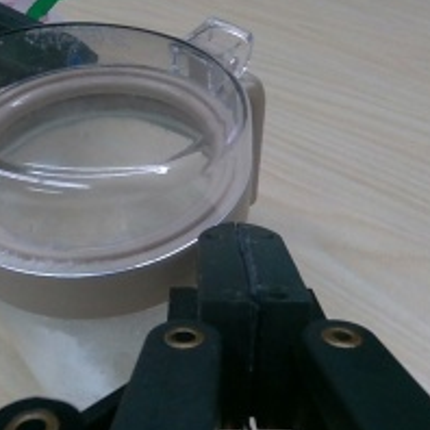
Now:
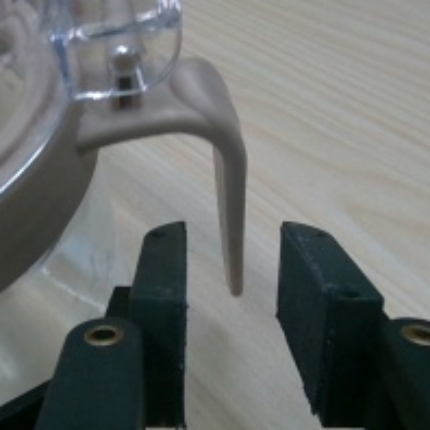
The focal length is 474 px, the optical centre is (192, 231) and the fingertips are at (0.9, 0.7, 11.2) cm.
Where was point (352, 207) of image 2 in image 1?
[327, 244]
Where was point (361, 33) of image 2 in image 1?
[313, 96]
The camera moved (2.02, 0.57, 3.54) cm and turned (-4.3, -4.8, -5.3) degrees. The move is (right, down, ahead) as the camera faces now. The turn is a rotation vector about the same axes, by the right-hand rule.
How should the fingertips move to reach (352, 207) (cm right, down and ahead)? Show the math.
Same point in image 1: (327, 244)
Lens distortion: small
Without the rotation = (327, 244) rotated by (4.3, 4.8, 5.3) degrees = (371, 223)
Disparity in x = 371 − 352 = 19 px
Pixels from centre = 371 − 192 = 179 px
Depth = (focal length × move right − pixels from centre × move ahead) ÷ disparity = (474 × 2.02 − 179 × 3.54) ÷ 19 = (957.48 − 633.66) ÷ 19 = 323.82 ÷ 19 = 17.0 cm
Right of the camera = (x − centre x) × depth ÷ focal length = (352 − 192) × 17.0 ÷ 474 = 5.7 cm
Down from the camera = (y − centre y) × depth ÷ focal length = (207 − 231) × 17.0 ÷ 474 = -0.9 cm
Offset = (right, down, depth) − fingertips = (5.7, -0.9, 17.0) − (0.9, 0.7, 11.2) = (4.8, -1.6, 5.8) cm
Would closing now pinch that exact spot? no
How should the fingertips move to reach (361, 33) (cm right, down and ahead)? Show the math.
Same point in image 1: (313, 96)
Lens distortion: small
Without the rotation = (313, 96) rotated by (4.3, 4.8, 5.3) degrees = (374, 67)
Disparity in y = 67 − 33 = 34 px
Pixels from centre = 67 − 231 = -164 px
Depth = (focal length × move down − pixels from centre × move ahead) ÷ disparity = (474 × 0.57 − (-164) × 3.54) ÷ 34 = (270.18 − (-580.56)) ÷ 34 = 850.74 ÷ 34 = 25.0 cm
Right of the camera = (x − centre x) × depth ÷ focal length = (361 − 192) × 25.0 ÷ 474 = 8.9 cm
Down from the camera = (y − centre y) × depth ÷ focal length = (33 − 231) × 25.0 ÷ 474 = -10.4 cm
Offset = (right, down, depth) − fingertips = (8.9, -10.4, 25.0) − (0.9, 0.7, 11.2) = (8.0, -11.1, 13.8) cm
Would closing now pinch that exact spot? no
